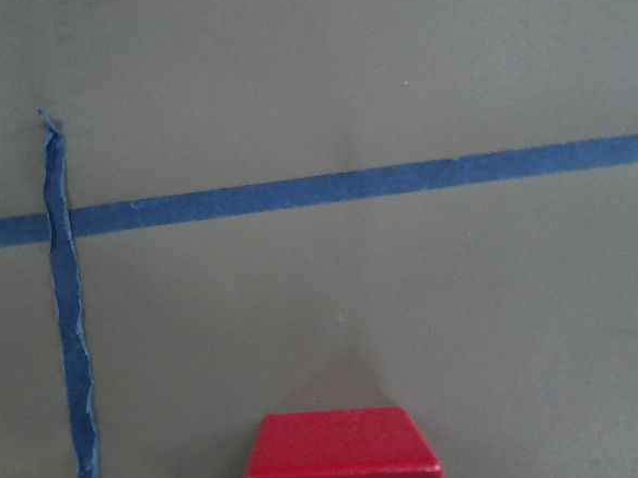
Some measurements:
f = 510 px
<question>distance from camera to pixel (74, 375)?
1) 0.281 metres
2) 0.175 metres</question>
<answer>2)</answer>
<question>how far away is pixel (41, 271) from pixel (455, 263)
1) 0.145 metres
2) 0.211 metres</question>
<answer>1)</answer>
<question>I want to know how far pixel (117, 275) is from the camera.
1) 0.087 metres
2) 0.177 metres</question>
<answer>2)</answer>
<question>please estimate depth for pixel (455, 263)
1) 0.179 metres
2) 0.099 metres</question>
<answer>1)</answer>
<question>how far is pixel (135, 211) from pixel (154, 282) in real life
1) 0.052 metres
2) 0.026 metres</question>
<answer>2)</answer>
